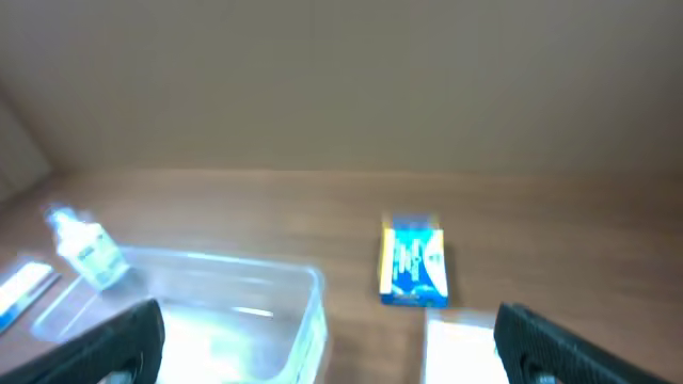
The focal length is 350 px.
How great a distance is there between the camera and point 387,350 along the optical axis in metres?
0.399

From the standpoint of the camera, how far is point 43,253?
64.6 cm

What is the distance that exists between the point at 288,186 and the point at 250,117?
154 millimetres

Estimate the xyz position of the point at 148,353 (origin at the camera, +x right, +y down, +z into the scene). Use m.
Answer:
(-0.047, 0.041, 0.086)

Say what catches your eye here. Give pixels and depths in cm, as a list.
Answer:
- blue-yellow box (413, 265): 46.0 cm

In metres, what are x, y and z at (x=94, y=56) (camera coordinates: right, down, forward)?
(-0.484, -0.267, 0.680)

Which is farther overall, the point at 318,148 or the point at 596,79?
the point at 318,148

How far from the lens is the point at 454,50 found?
0.510m

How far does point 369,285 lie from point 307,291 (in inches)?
4.14

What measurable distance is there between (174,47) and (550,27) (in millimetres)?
605

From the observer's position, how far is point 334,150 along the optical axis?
683mm

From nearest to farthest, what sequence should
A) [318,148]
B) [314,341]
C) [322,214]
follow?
[314,341]
[322,214]
[318,148]

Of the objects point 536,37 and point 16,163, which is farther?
point 16,163

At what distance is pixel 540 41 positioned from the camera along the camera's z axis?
47.4 centimetres

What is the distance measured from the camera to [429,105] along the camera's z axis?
573 millimetres

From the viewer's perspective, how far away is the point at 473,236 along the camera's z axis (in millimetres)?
518

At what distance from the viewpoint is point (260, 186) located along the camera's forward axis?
0.713 m

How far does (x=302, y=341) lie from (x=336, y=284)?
0.545ft
